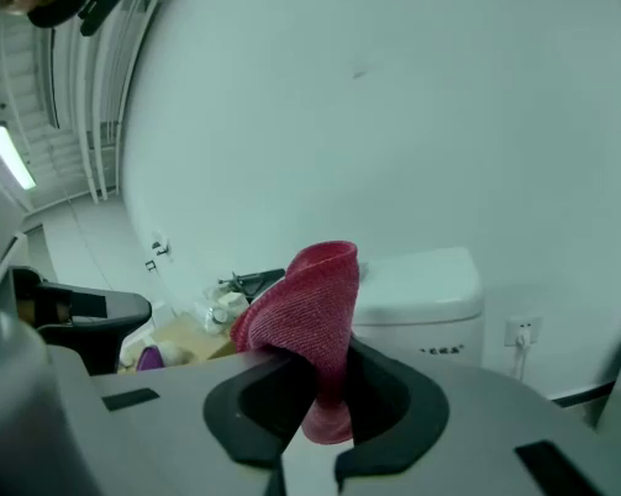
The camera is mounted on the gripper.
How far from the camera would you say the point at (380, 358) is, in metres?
Along the camera's viewing axis, the point at (380, 358) is 0.070 metres out.
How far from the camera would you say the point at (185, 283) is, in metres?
Along the camera's viewing axis, the point at (185, 283) is 1.326 metres out.
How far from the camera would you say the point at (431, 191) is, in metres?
Along the camera's viewing axis, the point at (431, 191) is 0.286 metres out.
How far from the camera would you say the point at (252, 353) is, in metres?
Along the camera's viewing axis, the point at (252, 353) is 0.081 metres out.
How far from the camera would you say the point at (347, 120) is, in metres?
Along the camera's viewing axis, the point at (347, 120) is 0.321 metres out.
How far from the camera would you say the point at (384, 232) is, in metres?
Along the camera's viewing axis, the point at (384, 232) is 0.368 metres out.
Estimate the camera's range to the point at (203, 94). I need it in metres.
The picture puts the point at (203, 94) at a depth of 0.528 metres.
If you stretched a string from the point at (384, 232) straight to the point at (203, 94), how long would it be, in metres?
The straight-line distance between the point at (384, 232) and the point at (203, 94) is 0.791 metres.
